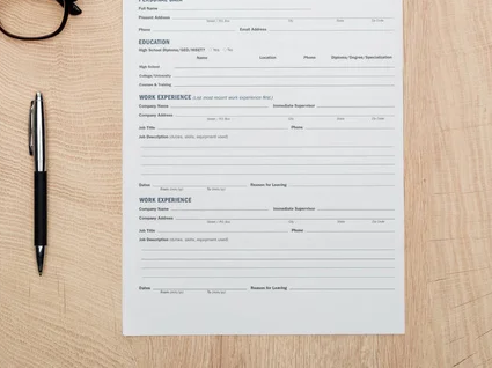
Query: the silver pen clip at [31, 126], width
(in cm)
Result: It measures about 0.3 centimetres.
Query: I'm curious how wide the black pen grip at [39, 210] is. (in cm)
Result: Approximately 1.0 centimetres.
Query: Which object is longer along its longest side, the ballpoint pen at [38, 177] or the black pen grip at [39, 210]?
Result: The ballpoint pen is physically larger.
Query: How big is the silver pen clip at [31, 126] along its longest side in cm?
Result: I make the silver pen clip at [31, 126] about 4.2 centimetres.
